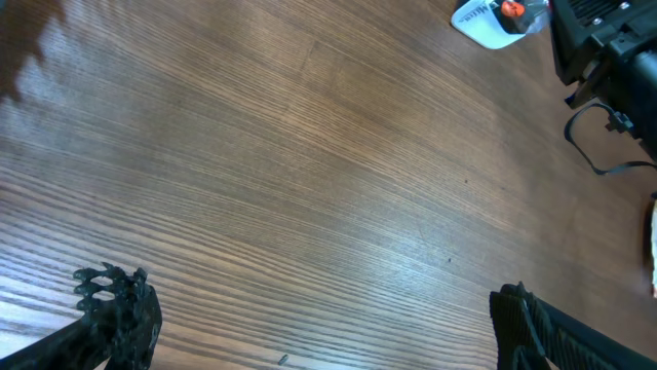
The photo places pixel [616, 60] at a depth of 25 cm.
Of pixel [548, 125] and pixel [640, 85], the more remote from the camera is pixel [548, 125].
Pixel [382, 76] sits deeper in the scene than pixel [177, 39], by 8 cm.
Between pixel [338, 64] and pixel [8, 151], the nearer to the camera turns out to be pixel [8, 151].
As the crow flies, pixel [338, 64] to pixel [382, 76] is 6 cm.
